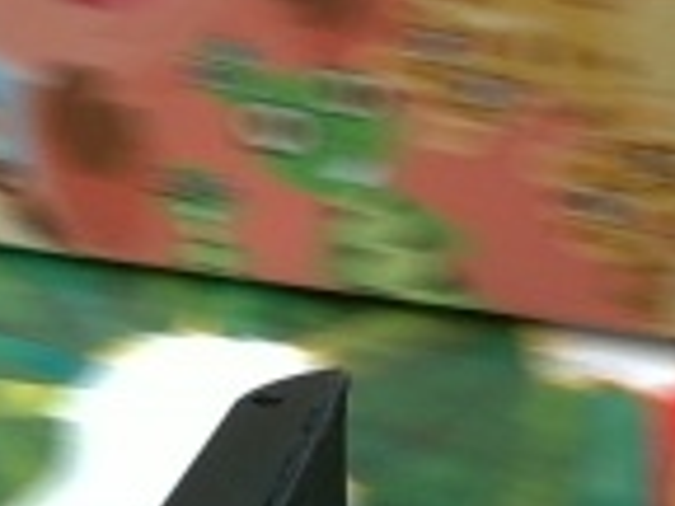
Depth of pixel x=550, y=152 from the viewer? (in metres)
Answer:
about 0.128 metres
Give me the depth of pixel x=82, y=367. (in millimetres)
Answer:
about 143 millimetres
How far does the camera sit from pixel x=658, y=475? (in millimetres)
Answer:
about 125 millimetres
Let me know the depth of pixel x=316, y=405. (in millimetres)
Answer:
about 89 millimetres
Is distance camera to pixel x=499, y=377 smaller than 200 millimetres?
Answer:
yep
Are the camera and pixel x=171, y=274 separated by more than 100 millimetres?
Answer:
yep
